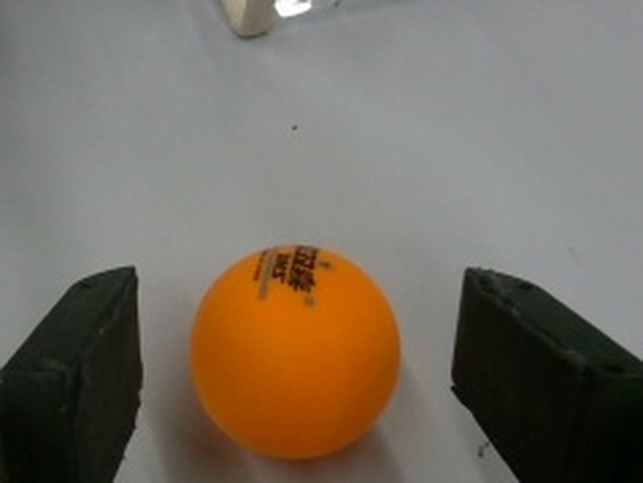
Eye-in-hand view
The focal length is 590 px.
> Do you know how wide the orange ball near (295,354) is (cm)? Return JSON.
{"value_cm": 4}
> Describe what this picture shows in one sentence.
An orange ball with dark printed markings sits between two dark gripper fingers, with part of a beige and shiny object visible at the top edge.
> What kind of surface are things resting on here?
A plain, pale grey-white surface
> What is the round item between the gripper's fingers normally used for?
Playing table tennis
